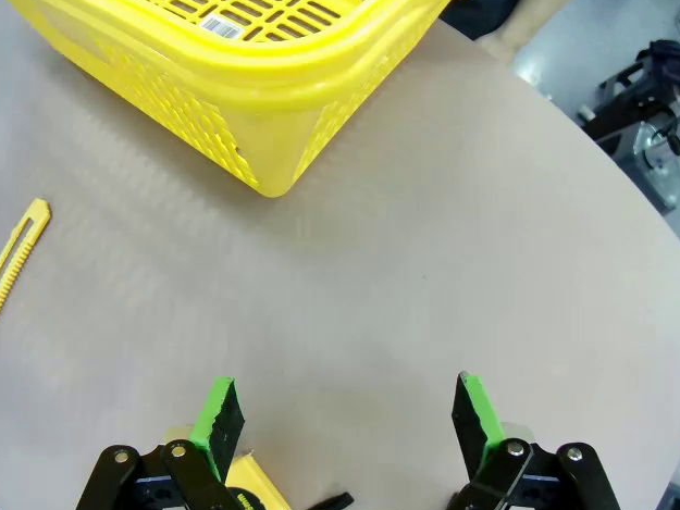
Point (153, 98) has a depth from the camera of 19 centimetres.
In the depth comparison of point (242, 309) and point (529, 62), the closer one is point (242, 309).
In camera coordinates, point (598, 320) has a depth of 28 centimetres.
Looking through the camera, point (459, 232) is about 28 centimetres away.
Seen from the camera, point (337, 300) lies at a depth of 26 centimetres.
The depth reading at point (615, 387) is 27 centimetres.
